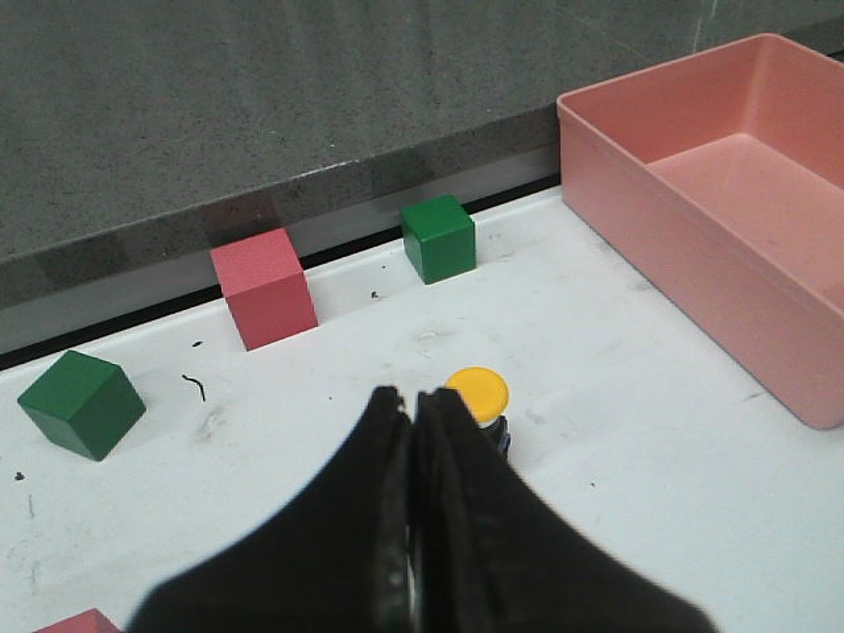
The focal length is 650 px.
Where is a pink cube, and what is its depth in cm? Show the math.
Position in the image: (259, 269)
Edges: (248, 239), (282, 338)
Apparent size = √((282 − 248)² + (338 − 239)²) = 105 px
Actual size ≈ 8.1 cm
Distance from the camera = focal length × actual size ÷ apparent size = 650 × 8.1 ÷ 105 = 50.1 cm
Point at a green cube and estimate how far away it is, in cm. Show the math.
Position in the image: (83, 402)
Edges: (48, 367), (119, 438)
Apparent size = √((119 − 48)² + (438 − 367)²) = 100 px
Actual size ≈ 6.7 cm
Distance from the camera = focal length × actual size ÷ apparent size = 650 × 6.7 ÷ 100 = 43.5 cm
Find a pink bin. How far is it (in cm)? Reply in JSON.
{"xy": [704, 157], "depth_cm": 63.7}
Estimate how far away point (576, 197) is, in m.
0.575
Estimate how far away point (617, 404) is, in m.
0.441
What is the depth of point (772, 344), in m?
0.413
